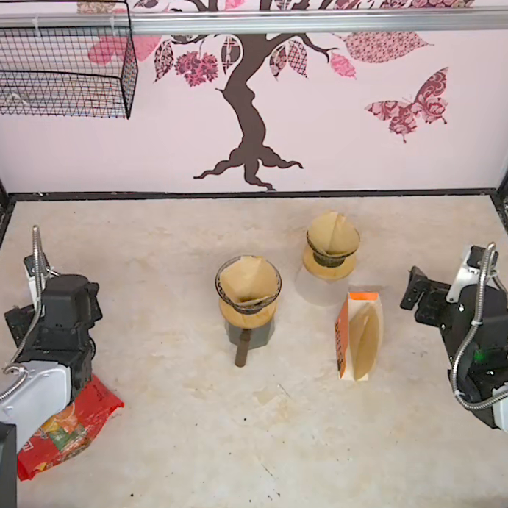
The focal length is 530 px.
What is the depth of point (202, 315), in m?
1.036
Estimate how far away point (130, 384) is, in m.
0.943
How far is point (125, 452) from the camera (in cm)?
87.6
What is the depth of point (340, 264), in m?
0.990
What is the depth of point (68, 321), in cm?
69.8
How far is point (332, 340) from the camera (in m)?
1.000
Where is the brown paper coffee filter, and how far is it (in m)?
(248, 278), 0.907 m
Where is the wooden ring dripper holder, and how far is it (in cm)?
(248, 321), 89.5 cm
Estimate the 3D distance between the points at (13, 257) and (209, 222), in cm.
42.4
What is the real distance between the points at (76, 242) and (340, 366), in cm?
60.9
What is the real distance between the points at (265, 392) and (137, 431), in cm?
22.6
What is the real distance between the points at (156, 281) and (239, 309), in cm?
24.0
